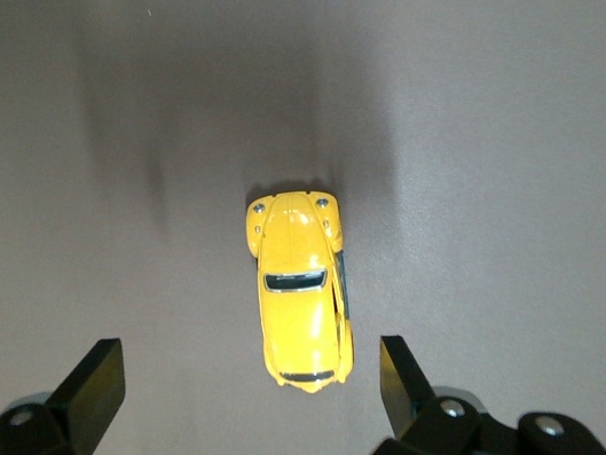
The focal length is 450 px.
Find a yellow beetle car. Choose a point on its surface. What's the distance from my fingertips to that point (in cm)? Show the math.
Where the fingertips would meet: at (253, 343), depth ~ 16.4 cm
Yellow beetle car: at (293, 228), depth ~ 19.2 cm
Ahead = object depth - fingertip depth = 19.2 - 16.4 = 2.8 cm
Right of the fingertips ~ 1.6 cm
Down from the fingertips ~ -4.0 cm
Straight-line distance = sqrt(ahead**2 + right**2 + down**2) = sqrt(2.8**2 + 1.6**2 + (-4.0)**2) = 5.1 cm
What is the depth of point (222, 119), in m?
0.216
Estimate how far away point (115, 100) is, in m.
0.220
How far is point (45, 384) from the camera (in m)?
0.252
